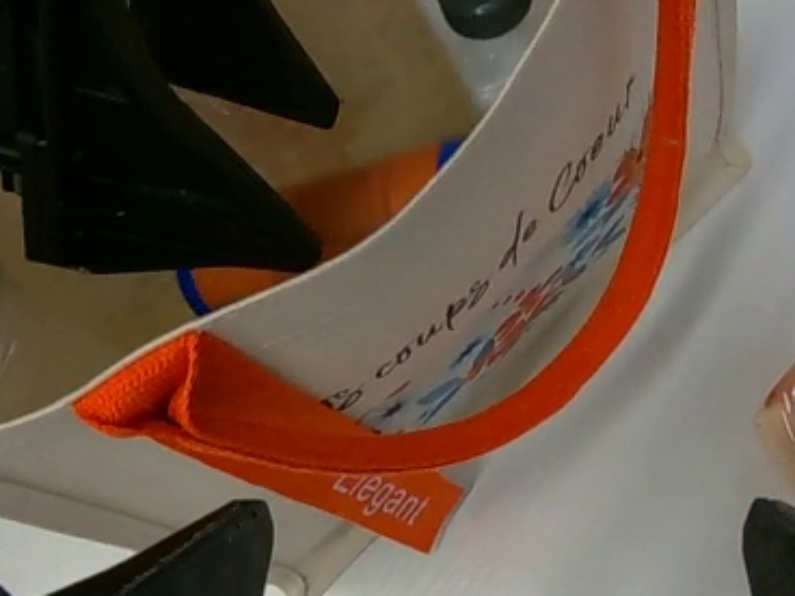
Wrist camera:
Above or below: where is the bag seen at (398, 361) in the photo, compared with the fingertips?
Above.
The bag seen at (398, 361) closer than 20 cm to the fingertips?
Yes.
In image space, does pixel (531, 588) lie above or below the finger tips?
Below.
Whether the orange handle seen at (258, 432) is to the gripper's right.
No.
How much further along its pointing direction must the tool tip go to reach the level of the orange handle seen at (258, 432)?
2.6 in.
